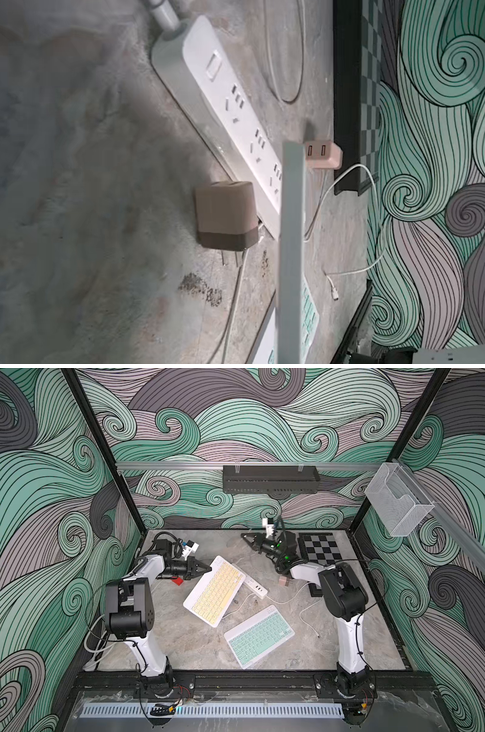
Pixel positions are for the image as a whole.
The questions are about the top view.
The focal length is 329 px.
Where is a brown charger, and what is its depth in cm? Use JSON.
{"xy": [226, 215], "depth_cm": 23.2}
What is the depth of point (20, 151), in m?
0.14
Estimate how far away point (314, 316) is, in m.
0.49
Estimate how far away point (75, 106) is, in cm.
16.2
